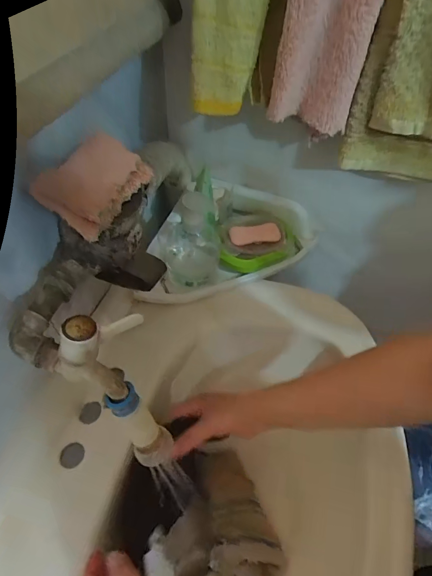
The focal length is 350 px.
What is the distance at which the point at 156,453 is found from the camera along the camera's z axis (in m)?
0.367

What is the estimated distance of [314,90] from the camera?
0.401 m

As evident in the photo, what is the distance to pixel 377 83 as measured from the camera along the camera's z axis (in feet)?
1.321

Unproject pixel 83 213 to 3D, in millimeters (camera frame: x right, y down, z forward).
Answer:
(-117, -65, 313)

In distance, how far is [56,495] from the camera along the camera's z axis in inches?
16.04

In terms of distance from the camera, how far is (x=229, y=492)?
1.589 ft

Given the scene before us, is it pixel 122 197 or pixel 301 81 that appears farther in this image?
pixel 301 81

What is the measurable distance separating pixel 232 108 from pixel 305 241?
0.276m

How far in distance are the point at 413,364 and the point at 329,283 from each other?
1.187 ft

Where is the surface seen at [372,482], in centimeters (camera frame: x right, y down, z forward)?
(19.2, 24.0, 43.7)

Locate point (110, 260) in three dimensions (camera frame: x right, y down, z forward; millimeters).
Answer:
(-116, -30, 389)

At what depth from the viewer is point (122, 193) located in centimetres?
33.6

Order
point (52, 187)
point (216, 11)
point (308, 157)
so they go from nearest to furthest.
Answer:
point (52, 187) < point (216, 11) < point (308, 157)

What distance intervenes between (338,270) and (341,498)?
15.08 inches

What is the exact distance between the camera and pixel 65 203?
1.028 ft

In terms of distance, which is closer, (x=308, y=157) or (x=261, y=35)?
(x=261, y=35)

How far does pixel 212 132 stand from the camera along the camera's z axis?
0.564 metres

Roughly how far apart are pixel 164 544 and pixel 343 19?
0.650m

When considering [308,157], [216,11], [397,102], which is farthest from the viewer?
[308,157]

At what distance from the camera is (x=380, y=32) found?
356 millimetres

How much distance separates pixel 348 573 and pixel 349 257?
46.3cm

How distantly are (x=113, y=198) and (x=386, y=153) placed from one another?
350 mm

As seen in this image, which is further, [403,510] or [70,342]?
[403,510]
